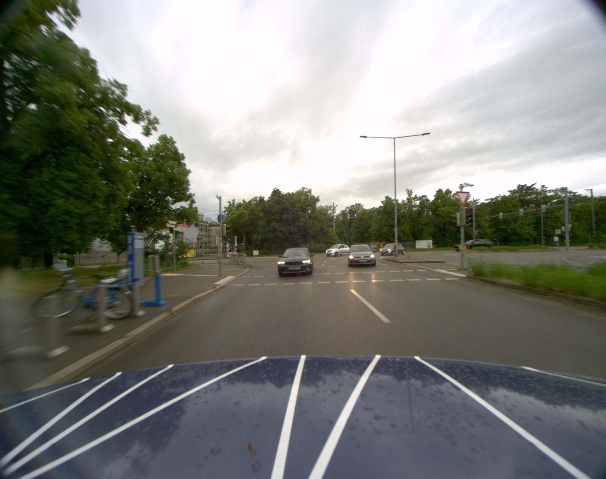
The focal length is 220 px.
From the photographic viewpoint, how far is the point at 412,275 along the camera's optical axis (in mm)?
10470

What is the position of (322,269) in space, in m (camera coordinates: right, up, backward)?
(1.25, -2.01, -14.72)

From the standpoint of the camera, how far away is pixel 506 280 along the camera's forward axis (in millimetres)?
7109

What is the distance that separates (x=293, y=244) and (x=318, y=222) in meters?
7.78

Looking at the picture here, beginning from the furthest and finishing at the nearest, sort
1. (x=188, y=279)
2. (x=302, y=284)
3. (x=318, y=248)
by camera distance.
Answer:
(x=318, y=248) > (x=188, y=279) > (x=302, y=284)

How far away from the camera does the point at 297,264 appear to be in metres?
10.7

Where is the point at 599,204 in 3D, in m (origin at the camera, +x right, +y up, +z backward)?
(65.13, 7.66, -48.61)

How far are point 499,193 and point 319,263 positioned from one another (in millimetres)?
51890

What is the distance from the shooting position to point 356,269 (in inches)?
536

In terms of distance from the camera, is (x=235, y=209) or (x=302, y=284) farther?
(x=235, y=209)

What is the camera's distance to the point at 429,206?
44.4m

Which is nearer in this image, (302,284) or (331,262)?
(302,284)

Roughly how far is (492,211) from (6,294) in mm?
67982

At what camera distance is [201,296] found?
23.3ft

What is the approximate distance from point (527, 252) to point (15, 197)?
40.2 m

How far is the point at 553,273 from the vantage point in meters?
7.07

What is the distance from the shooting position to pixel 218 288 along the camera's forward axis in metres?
8.78

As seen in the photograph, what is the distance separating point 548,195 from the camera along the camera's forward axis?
47777 mm

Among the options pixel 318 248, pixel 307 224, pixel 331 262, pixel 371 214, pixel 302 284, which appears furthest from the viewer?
pixel 371 214

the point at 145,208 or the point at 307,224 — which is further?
the point at 307,224

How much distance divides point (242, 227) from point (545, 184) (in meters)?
70.8

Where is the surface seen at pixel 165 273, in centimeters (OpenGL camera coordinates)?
(-783, -193, -1254)

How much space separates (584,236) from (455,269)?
62334mm
